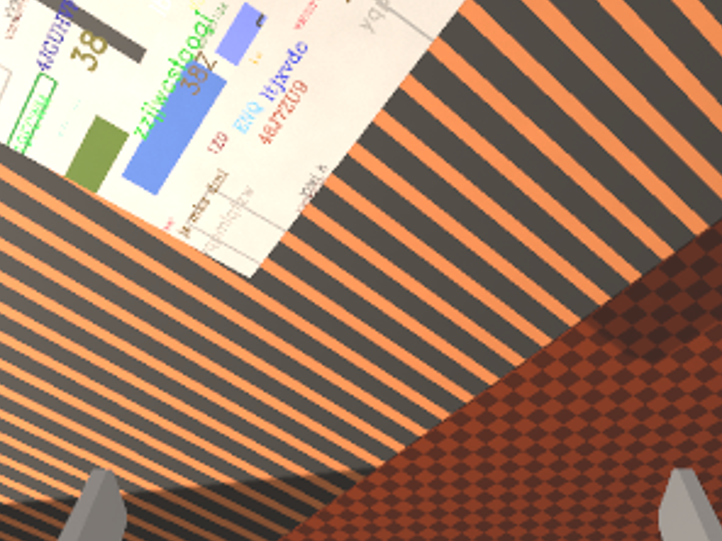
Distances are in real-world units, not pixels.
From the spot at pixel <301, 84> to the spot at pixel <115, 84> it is 0.066 m.
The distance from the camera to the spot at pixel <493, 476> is 1.607 m.
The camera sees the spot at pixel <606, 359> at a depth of 1.394 m.
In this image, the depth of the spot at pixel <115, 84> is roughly 0.275 m.
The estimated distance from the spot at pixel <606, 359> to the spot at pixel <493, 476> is 0.387 m.
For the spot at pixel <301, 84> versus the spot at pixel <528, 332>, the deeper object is the spot at pixel <528, 332>.
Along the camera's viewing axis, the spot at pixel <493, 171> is 0.288 m out.
